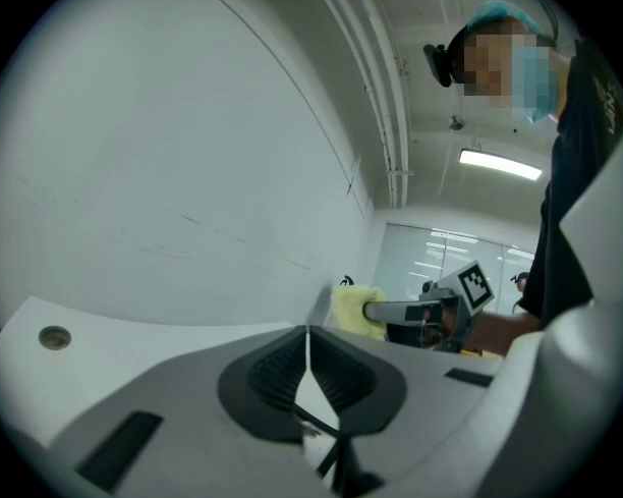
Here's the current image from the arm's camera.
the surface at column 179, row 347 distance to camera (m) = 0.24
point-to-point distance the surface at column 179, row 347–the surface at column 352, row 190 (m) = 1.89
Euclidean distance the surface at column 276, row 293 to the surface at column 302, row 175 (m) = 0.81
the surface at column 327, row 169 z distance from camera (m) = 1.21
camera range to the surface at column 276, row 293 (m) = 0.97
front-most of the surface at column 352, row 270, the surface at column 302, row 175 = surface at column 302, row 175
camera-to-surface at column 426, row 171 distance (m) = 2.35
